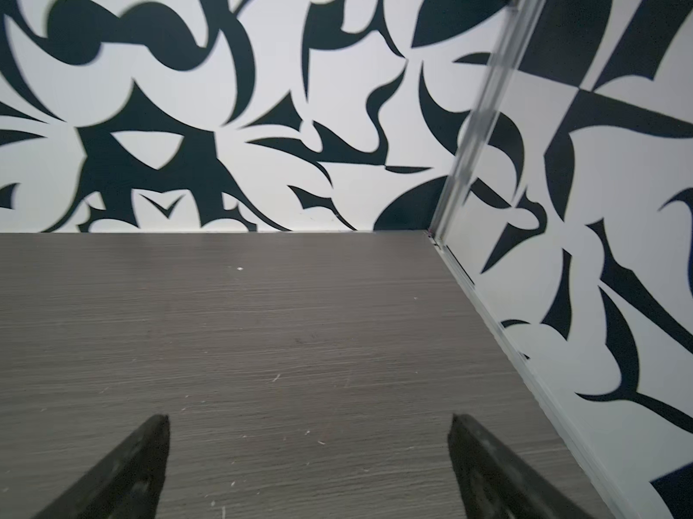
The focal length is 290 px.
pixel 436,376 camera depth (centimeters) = 40.1
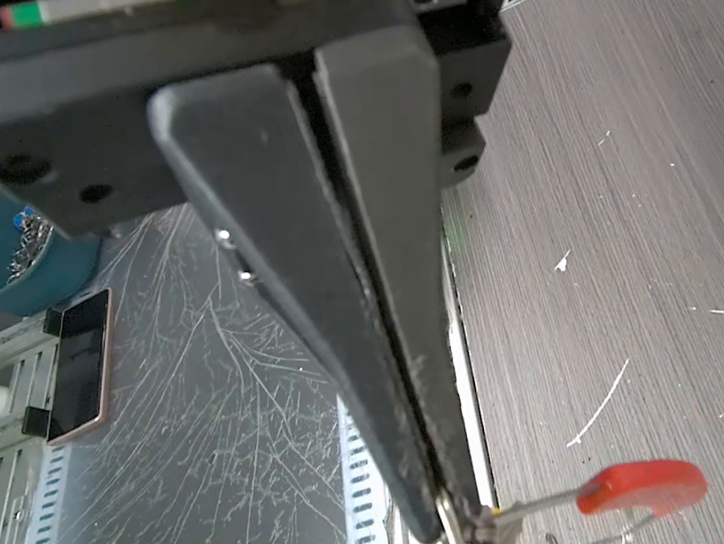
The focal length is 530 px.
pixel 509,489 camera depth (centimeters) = 39.4
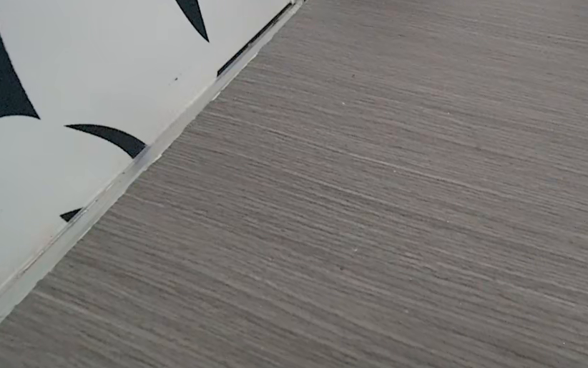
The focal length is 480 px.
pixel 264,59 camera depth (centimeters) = 34.2
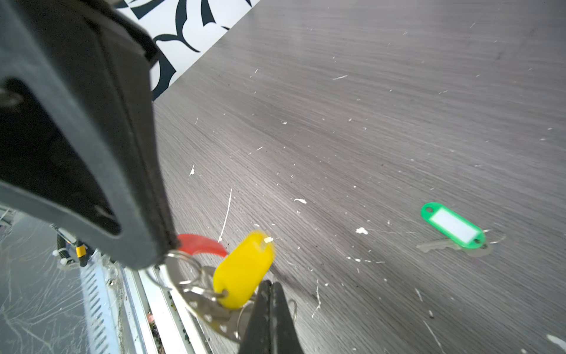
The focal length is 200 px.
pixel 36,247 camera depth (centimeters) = 39.7
